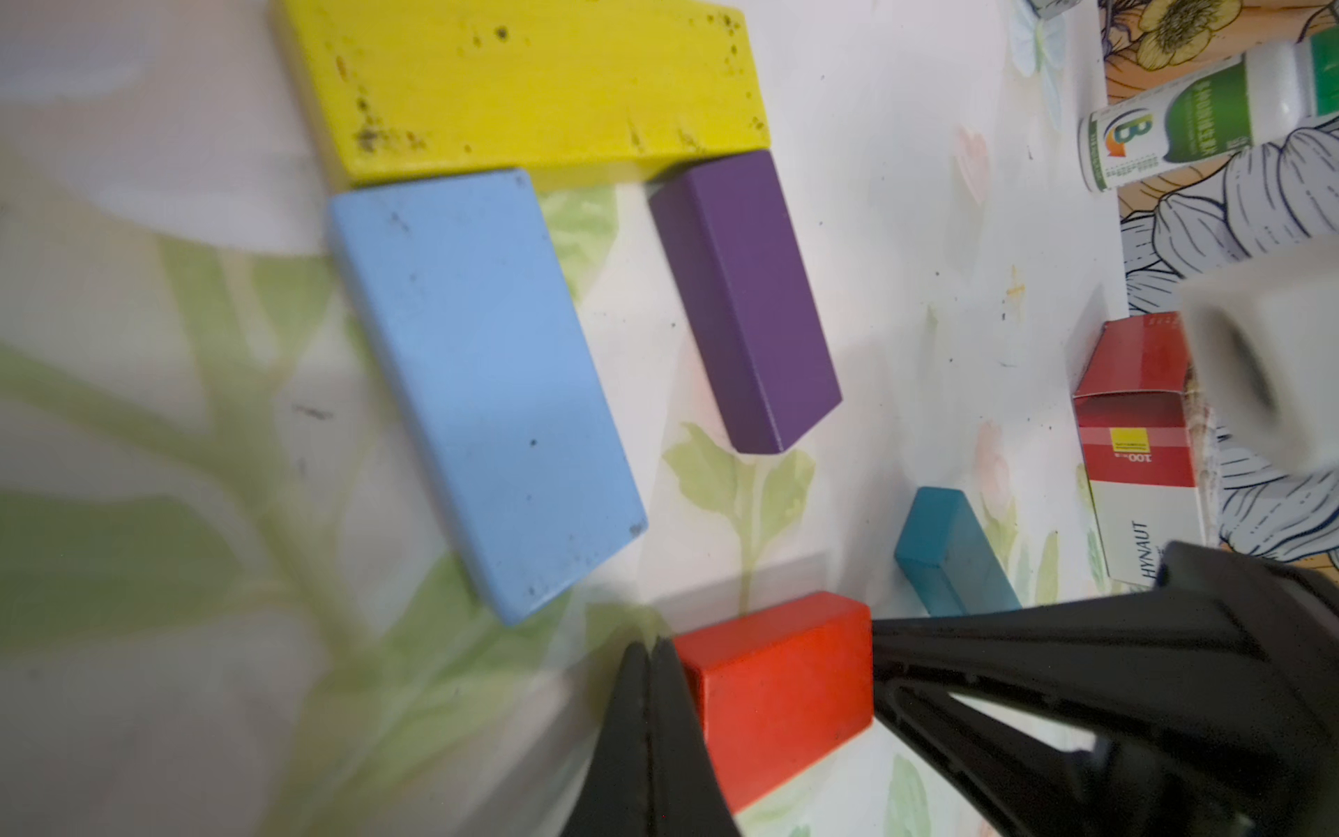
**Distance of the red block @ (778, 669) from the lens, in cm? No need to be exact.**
roughly 11 centimetres

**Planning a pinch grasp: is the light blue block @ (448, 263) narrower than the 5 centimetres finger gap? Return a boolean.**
true

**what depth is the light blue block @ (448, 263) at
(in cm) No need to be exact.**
roughly 7 centimetres

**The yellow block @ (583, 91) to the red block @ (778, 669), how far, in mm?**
roughly 117 millimetres

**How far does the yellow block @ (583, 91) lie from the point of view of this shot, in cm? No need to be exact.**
roughly 8 centimetres

